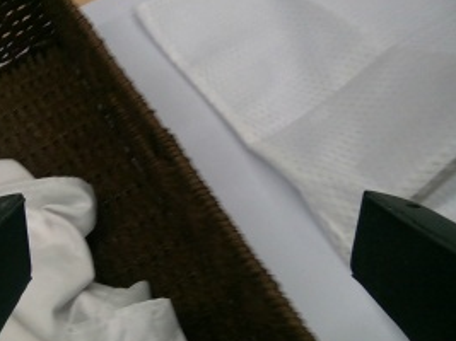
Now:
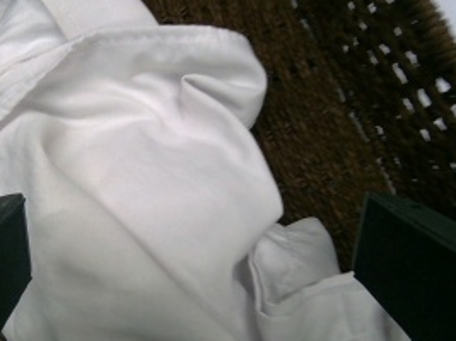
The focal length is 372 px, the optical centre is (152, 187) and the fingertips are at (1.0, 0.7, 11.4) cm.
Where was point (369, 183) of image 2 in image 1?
[181, 253]
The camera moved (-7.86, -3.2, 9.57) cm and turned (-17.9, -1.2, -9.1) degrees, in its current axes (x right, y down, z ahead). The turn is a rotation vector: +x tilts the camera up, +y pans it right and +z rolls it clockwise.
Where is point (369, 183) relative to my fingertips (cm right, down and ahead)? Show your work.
Same point in image 1: (181, 253)
Lens distortion: small
Without the rotation = (181, 253) rotated by (17.9, 1.2, 9.1) degrees = (187, 141)
Disparity in x = 187 - 369 = -182 px
Pixels from centre = 187 - 152 = 35 px
Depth = (focal length * move right - pixels from centre * move ahead) / disparity = (372 * (-7.86) - 35 * 9.57) / (-182) = (-2923.92 - 334.95) / (-182) = -3258.87 / (-182) = 17.9 cm
Right of the camera: about 10.6 cm
Down from the camera: about -0.2 cm
Offset = (right, down, depth) - fingertips = (10.6, -0.2, 17.9) - (1.0, 0.7, 11.4) = (9.6, -0.9, 6.5) cm
Would closing now pinch that exact spot? no
